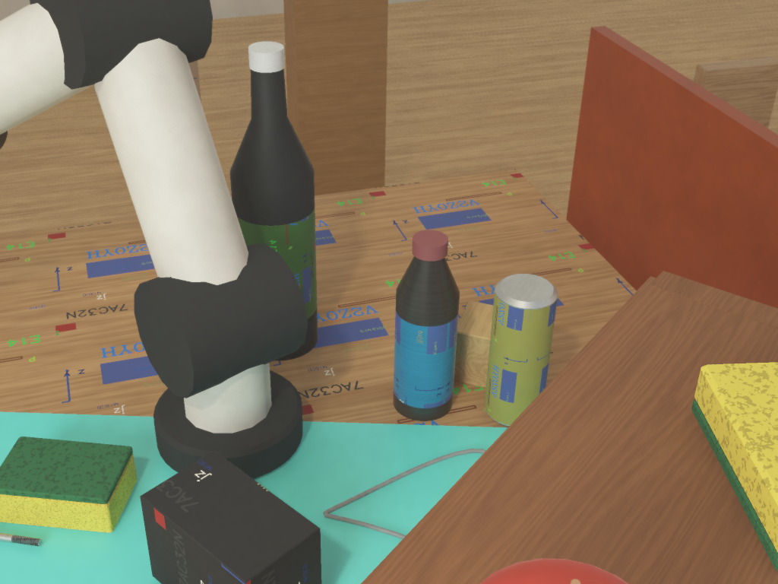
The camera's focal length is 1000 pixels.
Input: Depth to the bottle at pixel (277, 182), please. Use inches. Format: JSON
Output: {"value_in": 34.6}
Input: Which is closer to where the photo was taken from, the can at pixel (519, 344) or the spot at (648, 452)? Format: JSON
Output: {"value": "spot at (648, 452)"}
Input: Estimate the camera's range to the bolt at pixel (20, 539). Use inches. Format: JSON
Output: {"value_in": 30.2}
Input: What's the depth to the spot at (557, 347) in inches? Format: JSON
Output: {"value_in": 39.6}
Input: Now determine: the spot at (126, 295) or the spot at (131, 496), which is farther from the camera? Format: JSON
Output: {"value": "spot at (126, 295)"}
